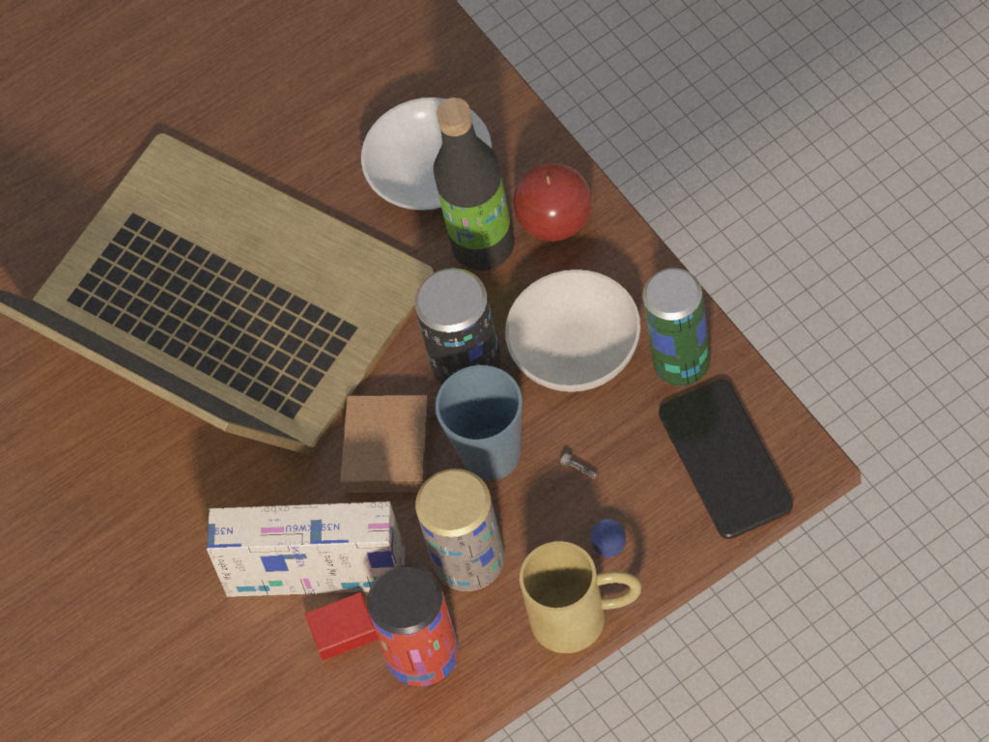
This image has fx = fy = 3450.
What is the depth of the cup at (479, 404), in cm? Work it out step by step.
Physical size ~ 10.6 cm
Edges: (479, 365), (479, 476)
Size in the image = 476 - 365 = 111 px
Depth = focal length * physical size / size in the image = 3450 * 10.6 / 111 = 329.5 cm
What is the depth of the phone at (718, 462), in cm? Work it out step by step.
Physical size ~ 7.2 cm
Edges: (690, 477), (760, 441)
Size in the image = sqrt((760 - 690)**2 + (477 - 441)**2) = 79 px
Depth = focal length * physical size / size in the image = 3450 * 7.2 / 79 = 314.4 cm
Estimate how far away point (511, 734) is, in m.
3.993
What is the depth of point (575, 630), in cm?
303.0
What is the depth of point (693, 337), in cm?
310.8
